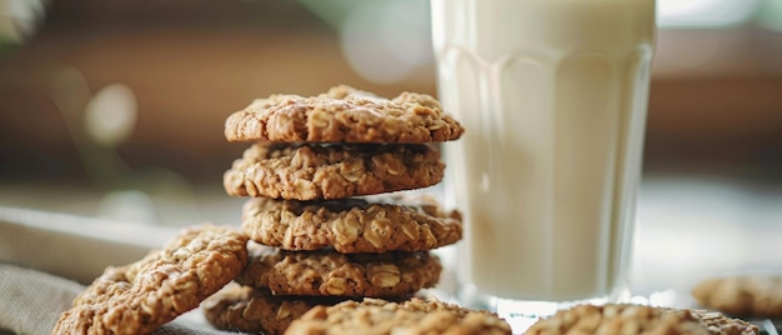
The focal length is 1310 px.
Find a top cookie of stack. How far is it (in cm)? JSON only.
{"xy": [336, 145], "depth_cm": 42.8}
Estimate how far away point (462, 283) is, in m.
0.521
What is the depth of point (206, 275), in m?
0.400
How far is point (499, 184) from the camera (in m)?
0.493
